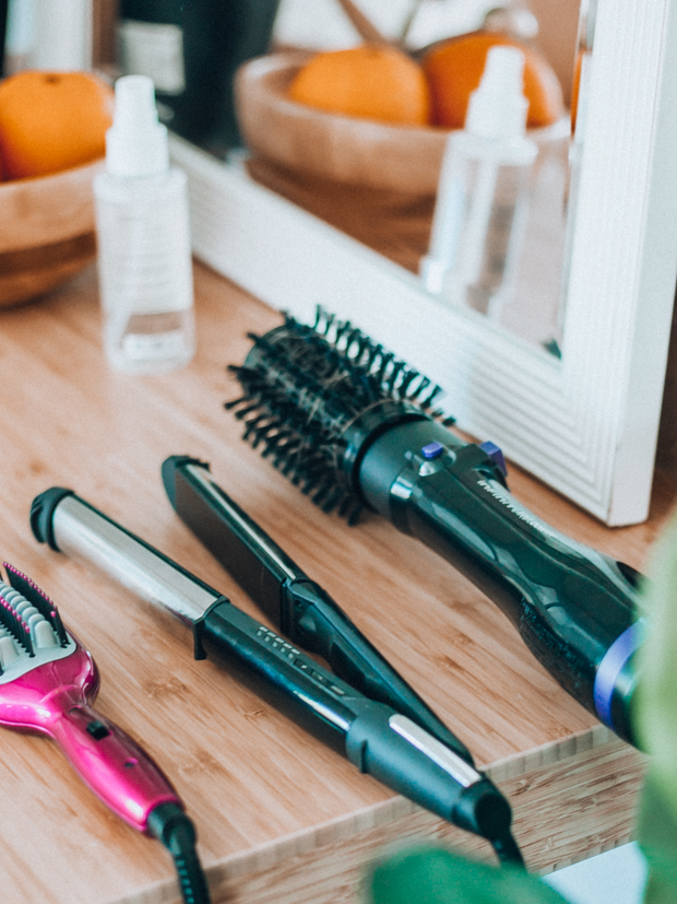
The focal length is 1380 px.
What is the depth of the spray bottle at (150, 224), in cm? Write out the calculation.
Endpoints: (134, 75), (151, 372)
Physical span ~ 16.3 cm
Span in pixels = sqrt((151 - 134)**2 + (372 - 75)**2) = 297 px
Depth = focal length * physical span / span in pixels = 1380 * 16.3 / 297 = 75.7 cm
